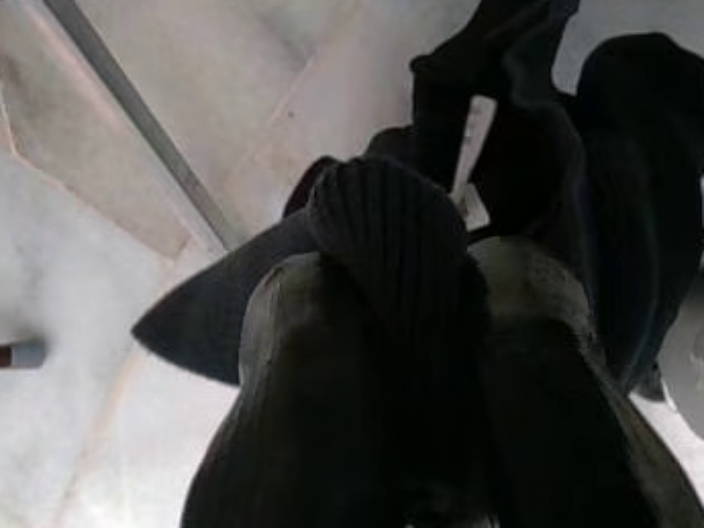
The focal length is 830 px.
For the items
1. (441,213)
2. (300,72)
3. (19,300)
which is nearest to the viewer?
(441,213)

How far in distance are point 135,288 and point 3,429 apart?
0.200m

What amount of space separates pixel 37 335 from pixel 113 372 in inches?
3.16

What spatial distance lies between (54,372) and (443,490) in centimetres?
74.2

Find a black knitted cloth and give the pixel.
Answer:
(498, 192)

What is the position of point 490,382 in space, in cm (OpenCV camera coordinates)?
(1.1, 1.0, 6.7)

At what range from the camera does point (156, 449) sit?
744 millimetres

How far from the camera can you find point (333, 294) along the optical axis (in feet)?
0.243

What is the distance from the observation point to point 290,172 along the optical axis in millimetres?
672

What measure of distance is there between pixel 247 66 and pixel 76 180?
18.7 cm

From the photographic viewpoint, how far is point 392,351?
0.074m

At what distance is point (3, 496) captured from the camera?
2.581 ft

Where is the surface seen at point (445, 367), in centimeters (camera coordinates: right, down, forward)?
(0.9, 0.9, 7.5)

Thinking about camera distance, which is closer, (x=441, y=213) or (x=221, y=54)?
(x=441, y=213)

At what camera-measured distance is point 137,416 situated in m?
0.743

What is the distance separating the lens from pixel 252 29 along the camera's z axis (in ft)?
2.161

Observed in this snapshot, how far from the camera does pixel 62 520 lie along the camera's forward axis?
0.776 meters
